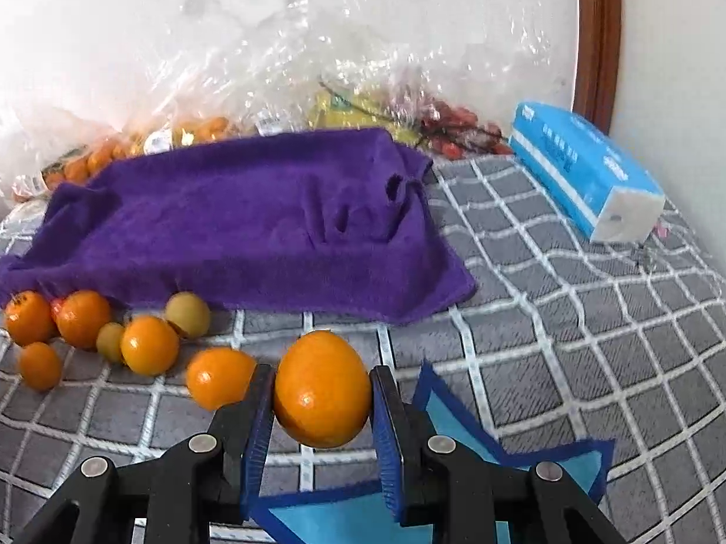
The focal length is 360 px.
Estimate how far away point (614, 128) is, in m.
0.400
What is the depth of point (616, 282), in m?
0.189
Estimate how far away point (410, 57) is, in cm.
32.0
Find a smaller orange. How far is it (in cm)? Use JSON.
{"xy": [322, 389], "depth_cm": 10.2}
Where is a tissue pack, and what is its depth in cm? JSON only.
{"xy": [585, 178], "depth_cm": 21.9}
